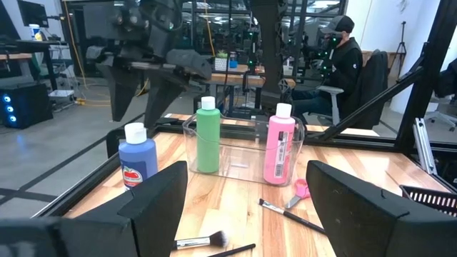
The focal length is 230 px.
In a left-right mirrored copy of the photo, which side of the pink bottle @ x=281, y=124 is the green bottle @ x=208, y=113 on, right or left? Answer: Right
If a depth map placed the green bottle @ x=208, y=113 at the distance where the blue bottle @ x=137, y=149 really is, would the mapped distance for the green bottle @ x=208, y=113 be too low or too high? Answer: Too low
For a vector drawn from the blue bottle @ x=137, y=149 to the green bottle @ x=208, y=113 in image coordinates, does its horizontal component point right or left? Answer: Right
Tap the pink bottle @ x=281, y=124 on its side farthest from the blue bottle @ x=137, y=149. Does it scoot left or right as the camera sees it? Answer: Left
